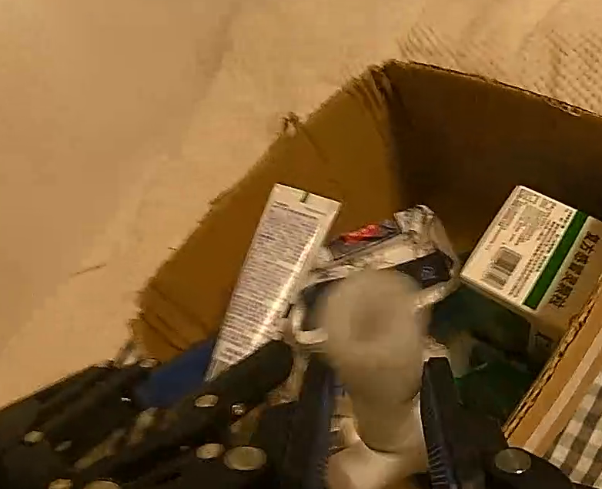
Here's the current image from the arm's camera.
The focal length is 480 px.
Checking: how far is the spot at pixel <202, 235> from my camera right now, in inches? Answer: ~12.1 in
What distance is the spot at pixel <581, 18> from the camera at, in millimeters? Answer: ~405 mm
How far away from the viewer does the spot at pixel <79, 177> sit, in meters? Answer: ~0.764 m
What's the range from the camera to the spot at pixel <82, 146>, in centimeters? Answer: ~75.1 cm
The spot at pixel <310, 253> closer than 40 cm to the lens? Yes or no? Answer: yes
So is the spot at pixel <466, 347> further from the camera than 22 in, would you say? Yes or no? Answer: no
